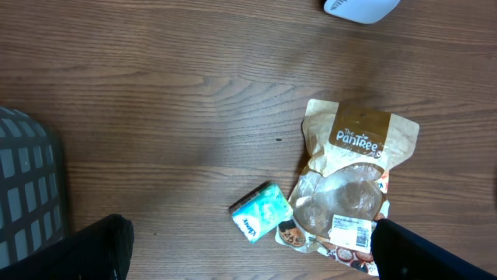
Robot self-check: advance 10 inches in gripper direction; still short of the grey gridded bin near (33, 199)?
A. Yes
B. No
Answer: B
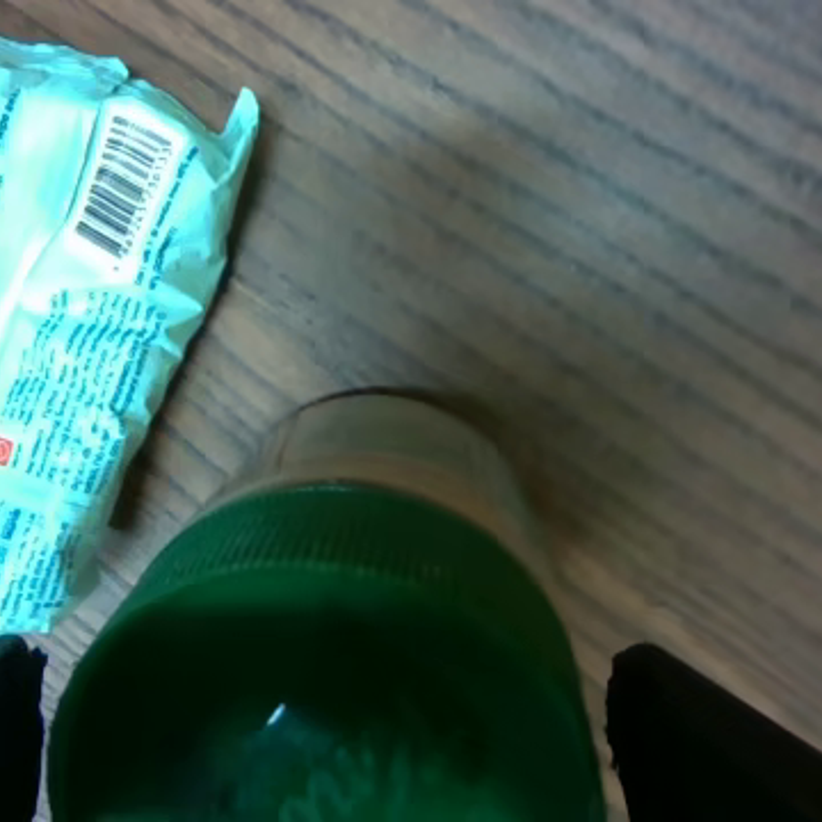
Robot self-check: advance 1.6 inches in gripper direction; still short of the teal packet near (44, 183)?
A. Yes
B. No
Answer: A
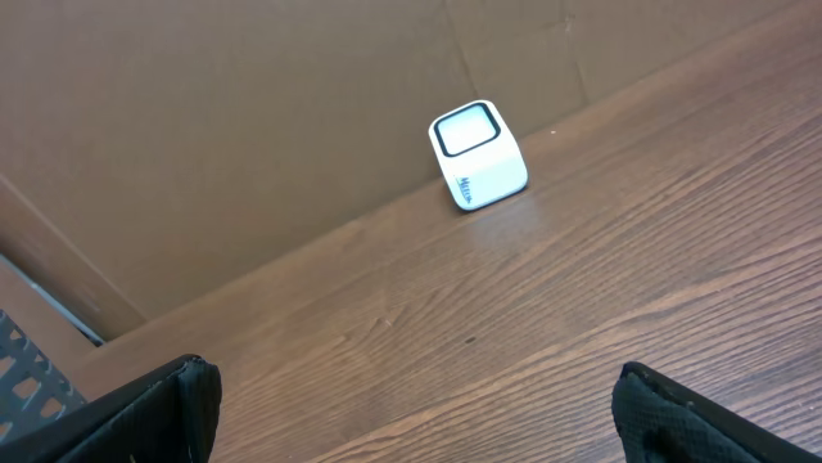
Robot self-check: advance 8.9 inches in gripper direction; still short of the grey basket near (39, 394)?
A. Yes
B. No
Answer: B
